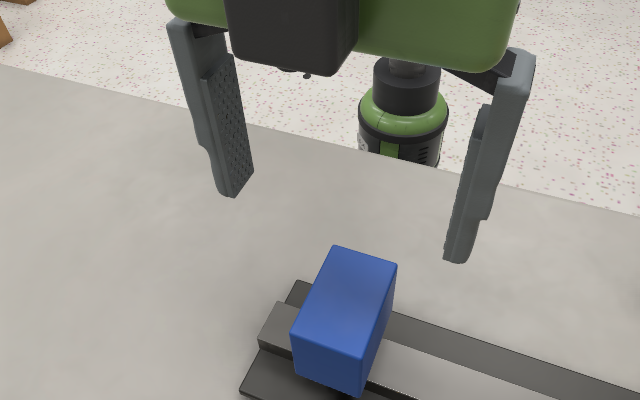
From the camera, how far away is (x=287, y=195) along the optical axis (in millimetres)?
481

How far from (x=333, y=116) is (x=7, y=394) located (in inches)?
60.77

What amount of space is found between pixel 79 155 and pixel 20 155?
0.218 feet

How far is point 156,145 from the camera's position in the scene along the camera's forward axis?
1.773ft

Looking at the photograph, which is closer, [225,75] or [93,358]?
[225,75]

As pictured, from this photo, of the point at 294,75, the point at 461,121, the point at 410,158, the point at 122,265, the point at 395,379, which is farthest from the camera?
the point at 294,75

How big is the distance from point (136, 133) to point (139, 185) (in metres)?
0.088

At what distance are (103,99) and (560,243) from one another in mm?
532

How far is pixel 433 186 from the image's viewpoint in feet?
1.580

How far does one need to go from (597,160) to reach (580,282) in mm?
1391

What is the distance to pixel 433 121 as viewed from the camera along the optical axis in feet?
2.699

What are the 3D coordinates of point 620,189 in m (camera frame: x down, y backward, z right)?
(-0.032, -1.503, 0.917)

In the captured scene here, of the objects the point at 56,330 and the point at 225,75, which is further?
the point at 56,330

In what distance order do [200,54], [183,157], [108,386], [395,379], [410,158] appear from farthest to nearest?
[410,158], [183,157], [108,386], [395,379], [200,54]

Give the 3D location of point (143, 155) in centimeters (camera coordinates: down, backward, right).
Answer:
(-4.8, -53.0, -19.0)

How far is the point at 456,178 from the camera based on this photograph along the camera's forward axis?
488mm

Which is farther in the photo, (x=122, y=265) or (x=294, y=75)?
(x=294, y=75)

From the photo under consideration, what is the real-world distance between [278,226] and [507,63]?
12.64 inches

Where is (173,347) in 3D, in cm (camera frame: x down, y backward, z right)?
(11.2, -37.5, -11.1)

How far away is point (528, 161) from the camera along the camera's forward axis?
1603mm

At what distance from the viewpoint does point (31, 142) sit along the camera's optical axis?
55.2 centimetres

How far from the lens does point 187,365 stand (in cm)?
36.4

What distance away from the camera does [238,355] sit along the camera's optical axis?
36.8 cm
